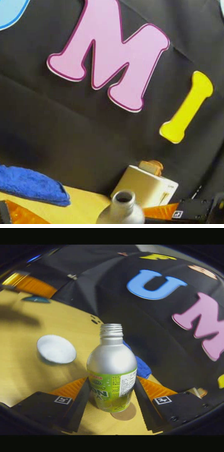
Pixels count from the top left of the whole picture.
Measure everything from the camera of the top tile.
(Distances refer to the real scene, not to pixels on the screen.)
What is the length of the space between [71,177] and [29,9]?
2.036ft

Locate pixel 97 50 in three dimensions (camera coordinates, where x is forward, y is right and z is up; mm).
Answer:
(700, -34, 206)

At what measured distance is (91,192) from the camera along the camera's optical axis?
0.846m

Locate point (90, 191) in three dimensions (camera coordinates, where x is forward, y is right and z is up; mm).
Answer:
(841, -54, -329)

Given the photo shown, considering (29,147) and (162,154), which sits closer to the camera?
(29,147)

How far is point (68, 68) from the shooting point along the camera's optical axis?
660mm

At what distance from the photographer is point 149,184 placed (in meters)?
0.792

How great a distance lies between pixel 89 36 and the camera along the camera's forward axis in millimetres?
677

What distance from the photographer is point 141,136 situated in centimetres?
87.9

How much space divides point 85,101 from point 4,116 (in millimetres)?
252

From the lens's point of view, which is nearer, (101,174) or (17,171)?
(17,171)

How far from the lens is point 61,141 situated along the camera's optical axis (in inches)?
27.99

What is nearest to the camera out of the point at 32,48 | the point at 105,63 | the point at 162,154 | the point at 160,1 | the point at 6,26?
the point at 6,26

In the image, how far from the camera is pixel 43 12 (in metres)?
0.593

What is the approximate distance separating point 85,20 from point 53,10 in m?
0.101

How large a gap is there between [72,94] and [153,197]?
485 mm

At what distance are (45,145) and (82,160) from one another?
0.506 feet

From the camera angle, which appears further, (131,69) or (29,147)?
(131,69)

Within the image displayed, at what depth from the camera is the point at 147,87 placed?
839 millimetres

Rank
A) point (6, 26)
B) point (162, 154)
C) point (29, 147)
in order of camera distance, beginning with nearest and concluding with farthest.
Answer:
point (6, 26), point (29, 147), point (162, 154)

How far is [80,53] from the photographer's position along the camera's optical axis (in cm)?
67.1

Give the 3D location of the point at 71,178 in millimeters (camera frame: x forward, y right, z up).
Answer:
(779, -122, -259)

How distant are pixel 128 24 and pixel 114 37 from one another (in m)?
0.085
